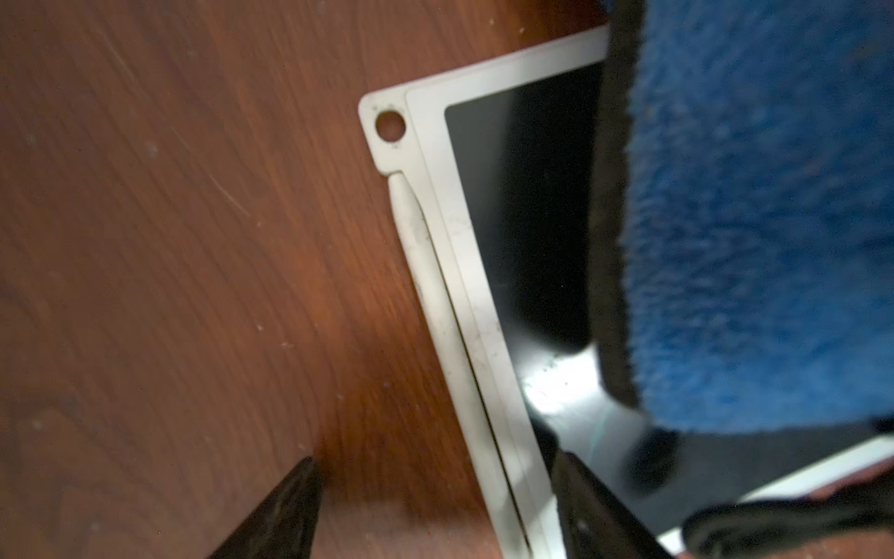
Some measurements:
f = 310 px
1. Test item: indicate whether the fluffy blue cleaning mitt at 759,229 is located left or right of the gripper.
right
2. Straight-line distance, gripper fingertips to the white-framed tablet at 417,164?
approximately 84 millimetres
